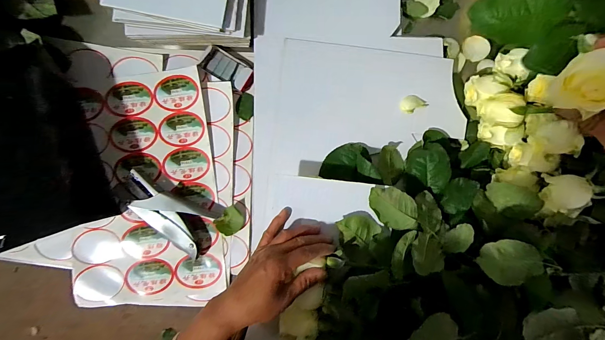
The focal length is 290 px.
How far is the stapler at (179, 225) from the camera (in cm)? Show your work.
Opposite edges: (130, 170), (218, 218)
Real size ≈ 14.9 cm
Size in the image = √((218 - 130)² + (218 - 170)²) = 100 px
Distance = focal length · real size / size in the image = 290 · 14.9 / 100 = 43.2 cm
